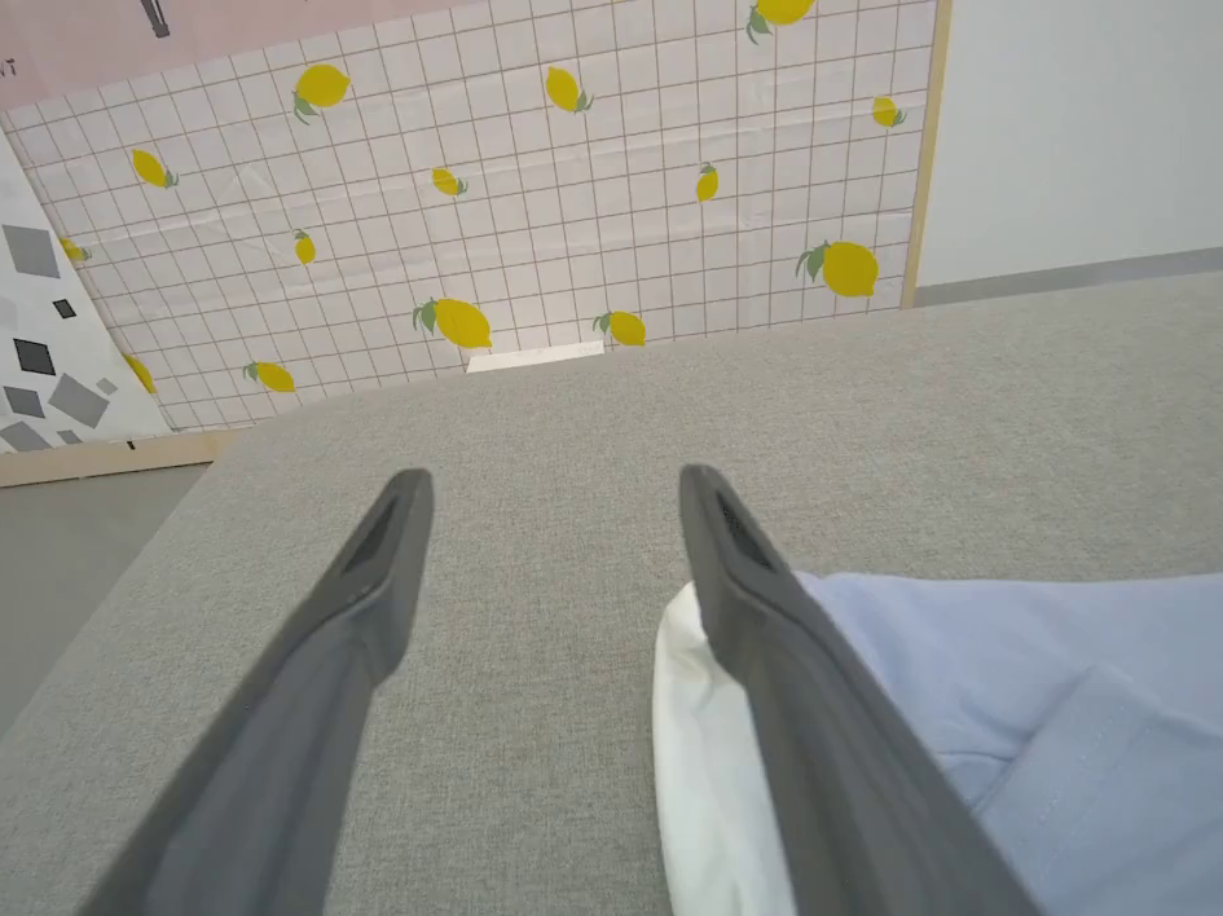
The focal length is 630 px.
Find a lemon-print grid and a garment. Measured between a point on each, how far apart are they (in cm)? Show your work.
Lemon-print grid: pixel (580, 234), depth ≈ 91.2 cm
Garment: pixel (1127, 709), depth ≈ 19.5 cm
Gap across the image ≈ 40.8 cm
Depth gap = 91.2 - 19.5 = 71.7 cm
Total distance = √(gap across the image² + depth gap²) = √(40.8² + 71.7²) = 82.5 cm
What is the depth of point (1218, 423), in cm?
28.9
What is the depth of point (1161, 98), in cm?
93.2
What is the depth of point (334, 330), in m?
1.01
